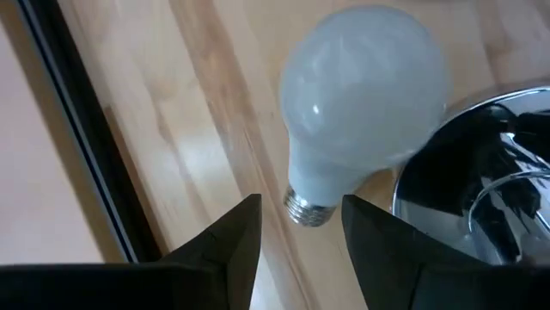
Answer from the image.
**Question:** Nearest to the fingers out of the round silver socket disc near (481,197) and the white frosted lightbulb near (361,103)?
A. the white frosted lightbulb B. the round silver socket disc
**Answer:** A

